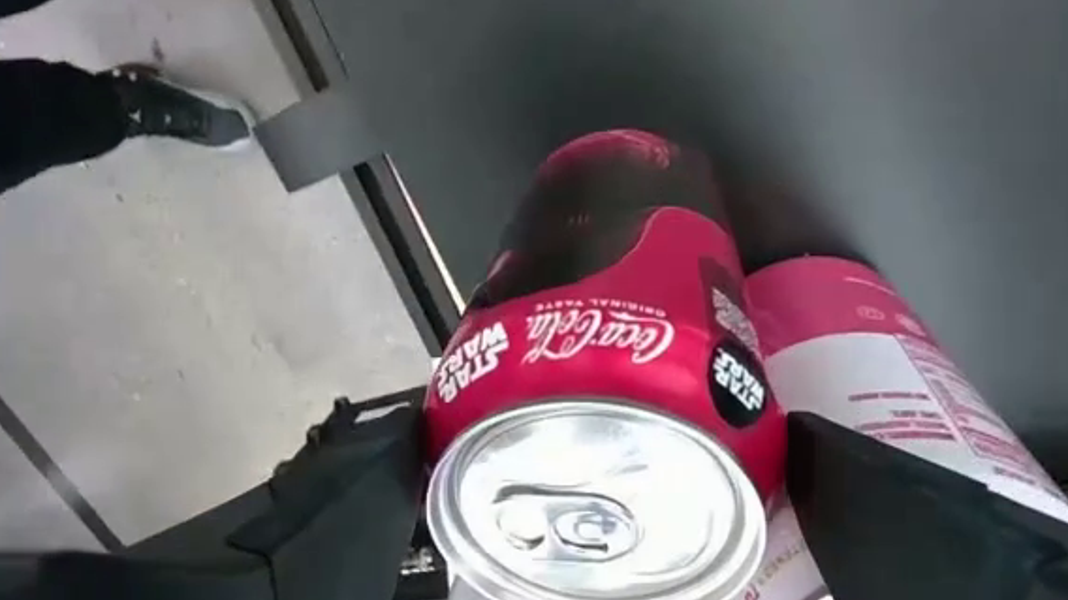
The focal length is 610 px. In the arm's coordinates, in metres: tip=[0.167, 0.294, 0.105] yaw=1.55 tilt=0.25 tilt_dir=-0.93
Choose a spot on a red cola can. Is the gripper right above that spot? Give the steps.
Red cola can: at (595, 414)
Going straight down, the gripper lands at: (607, 427)
Offset right in the image ≈ 0.000 m
Offset up in the image ≈ 0.018 m
Image right, in the arm's axes = (cos(yaw), sin(yaw)) = (cos(1.55), sin(1.55)) = (0.021, 1.000)
Image up, in the arm's axes = (-sin(yaw), cos(yaw)) = (-1.000, 0.021)
Move = offset right × image right + offset up × image up = 0.000 × (0.021, 1.000) + 0.018 × (-1.000, 0.021) = (-0.018, 0.000) m
Target = tip + move = (0.167, 0.294) + (-0.018, 0.000) = (0.149, 0.294) m
Distance to move = √((-0.018)² + 0.000²) = 0.018 m
Lined up (within 0.02 m)? 0.018 < 0.02, so yes
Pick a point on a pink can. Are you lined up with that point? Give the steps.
Pink can: at (897, 405)
Going straight down, the gripper lands at: (607, 427)
Offset right in the image ≈ 0.055 m
Offset up in the image ≈ -0.004 m
Image right, in the arm's axes = (cos(yaw), sin(yaw)) = (cos(1.55), sin(1.55)) = (0.021, 1.000)
Image up, in the arm's axes = (-sin(yaw), cos(yaw)) = (-1.000, 0.021)
Move = offset right × image right + offset up × image up = 0.055 × (0.021, 1.000) + (-0.004) × (-1.000, 0.021) = (0.005, 0.055) m
Target = tip + move = (0.167, 0.294) + (0.005, 0.055) = (0.172, 0.349) m
Distance to move = √(0.005² + 0.055²) = 0.055 m
Lined up (within 0.02 m)? 0.055 ≥ 0.02, so no
